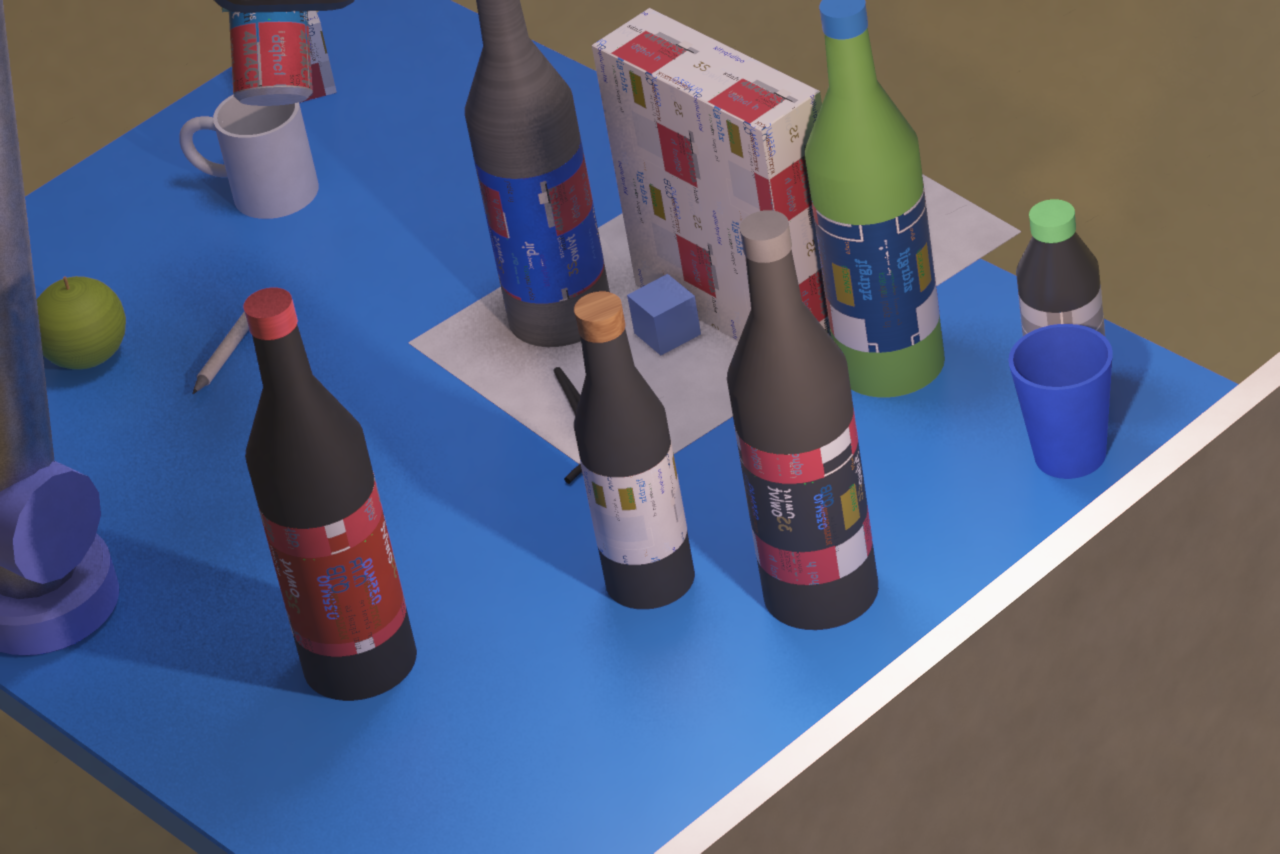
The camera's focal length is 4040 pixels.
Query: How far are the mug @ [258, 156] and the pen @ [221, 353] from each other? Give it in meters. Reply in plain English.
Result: Around 0.18 metres, point to point.
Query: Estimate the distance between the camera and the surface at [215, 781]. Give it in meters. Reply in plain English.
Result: 2.58 metres or so.
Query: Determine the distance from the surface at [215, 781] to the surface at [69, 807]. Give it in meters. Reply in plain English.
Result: 0.97 metres or so.
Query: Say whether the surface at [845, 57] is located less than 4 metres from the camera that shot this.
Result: yes
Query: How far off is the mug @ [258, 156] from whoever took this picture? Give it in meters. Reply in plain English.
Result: The camera is 3.01 metres from the mug @ [258, 156].
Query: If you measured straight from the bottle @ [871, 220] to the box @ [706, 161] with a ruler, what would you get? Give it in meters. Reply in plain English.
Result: That's roughly 0.14 metres.
